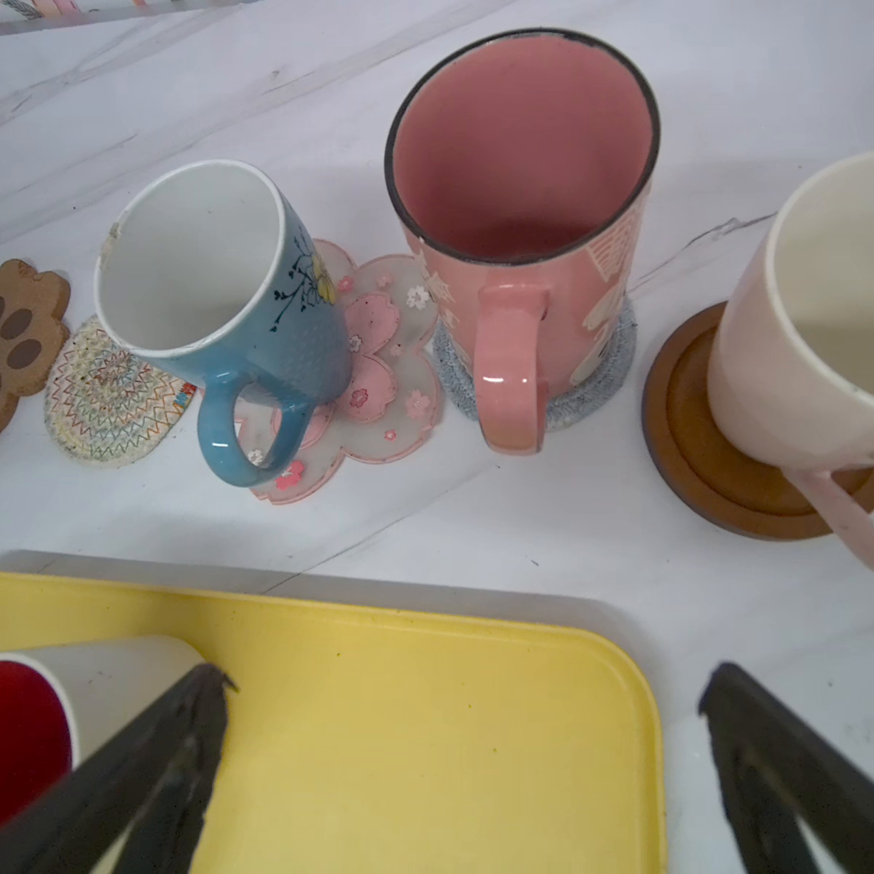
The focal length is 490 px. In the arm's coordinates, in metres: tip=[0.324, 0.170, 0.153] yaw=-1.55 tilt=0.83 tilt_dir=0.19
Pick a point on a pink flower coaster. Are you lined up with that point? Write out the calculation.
Pink flower coaster: pixel (373, 426)
Going straight down, the gripper lands at: (509, 642)
Error right in the image ≈ -0.069 m
Error up in the image ≈ 0.100 m
Image right, in the arm's axes = (cos(yaw), sin(yaw)) = (cos(-1.55), sin(-1.55)) = (0.021, -1.000)
Image up, in the arm's axes = (-sin(yaw), cos(yaw)) = (1.000, 0.021)
Move = error right * image right + error up * image up = -0.069 * (0.021, -1.000) + 0.100 * (1.000, 0.021) = (0.099, 0.071) m
New position = tip + move = (0.324, 0.170) + (0.099, 0.071) = (0.423, 0.241) m
Length of the move = sqrt(0.099^2 + 0.071^2) = 0.122 m
Lined up (within 0.02 m)? 0.122 >= 0.02, so no
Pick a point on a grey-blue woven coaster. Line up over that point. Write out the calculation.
Grey-blue woven coaster: pixel (567, 408)
Going straight down, the gripper lands at: (509, 642)
Error right in the image ≈ 0.034 m
Error up in the image ≈ 0.101 m
Image right, in the arm's axes = (cos(yaw), sin(yaw)) = (cos(-1.55), sin(-1.55)) = (0.021, -1.000)
Image up, in the arm's axes = (-sin(yaw), cos(yaw)) = (1.000, 0.021)
Move = error right * image right + error up * image up = 0.034 * (0.021, -1.000) + 0.101 * (1.000, 0.021) = (0.102, -0.032) m
New position = tip + move = (0.324, 0.170) + (0.102, -0.032) = (0.426, 0.138) m
Length of the move = sqrt(0.102^2 + (-0.032)^2) = 0.107 m
Lined up before the move (within 0.02 m)? 0.107 >= 0.02, so no
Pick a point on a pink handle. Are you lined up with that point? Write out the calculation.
Pink handle: pixel (509, 384)
Going straight down, the gripper lands at: (509, 642)
Error right in the image ≈ 0.011 m
Error up in the image ≈ 0.071 m
Image right, in the arm's axes = (cos(yaw), sin(yaw)) = (cos(-1.55), sin(-1.55)) = (0.021, -1.000)
Image up, in the arm's axes = (-sin(yaw), cos(yaw)) = (1.000, 0.021)
Move = error right * image right + error up * image up = 0.011 * (0.021, -1.000) + 0.071 * (1.000, 0.021) = (0.071, -0.010) m
New position = tip + move = (0.324, 0.170) + (0.071, -0.010) = (0.395, 0.160) m
Length of the move = sqrt(0.071^2 + (-0.010)^2) = 0.072 m
Lined up (within 0.02 m)? 0.072 >= 0.02, so no
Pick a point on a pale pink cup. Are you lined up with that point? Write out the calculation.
Pale pink cup: pixel (524, 132)
Going straight down, the gripper lands at: (509, 642)
Error right in the image ≈ 0.022 m
Error up in the image ≈ 0.183 m
Image right, in the arm's axes = (cos(yaw), sin(yaw)) = (cos(-1.55), sin(-1.55)) = (0.021, -1.000)
Image up, in the arm's axes = (-sin(yaw), cos(yaw)) = (1.000, 0.021)
Move = error right * image right + error up * image up = 0.022 * (0.021, -1.000) + 0.183 * (1.000, 0.021) = (0.183, -0.018) m
New position = tip + move = (0.324, 0.170) + (0.183, -0.018) = (0.507, 0.152) m
Length of the move = sqrt(0.183^2 + (-0.018)^2) = 0.184 m
Lined up (within 0.02 m)? 0.184 >= 0.02, so no
